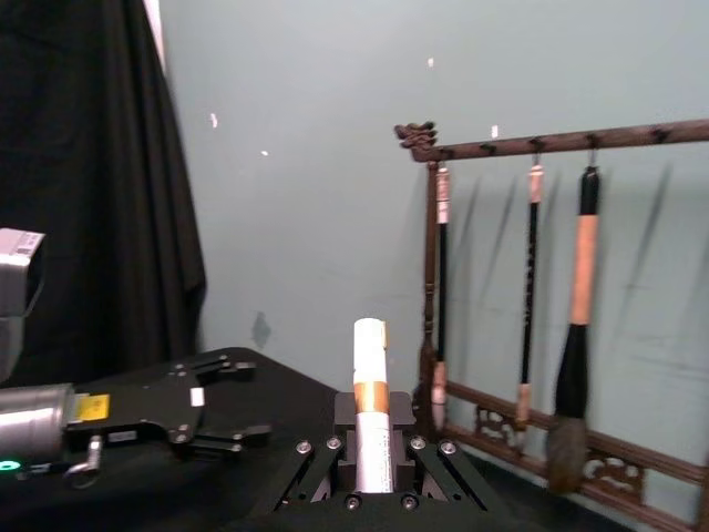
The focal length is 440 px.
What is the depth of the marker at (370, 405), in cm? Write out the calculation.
Physical size: about 1.2 cm
Endpoints: (356, 406), (389, 405)
Size in the image = sqrt((389 - 356)^2 + (406 - 405)^2) = 33 px
Distance = focal length * physical size / size in the image = 440 * 1.2 / 33 = 16.0 cm
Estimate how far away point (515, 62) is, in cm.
41.3
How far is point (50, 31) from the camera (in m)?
0.813
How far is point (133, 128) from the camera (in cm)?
87.9
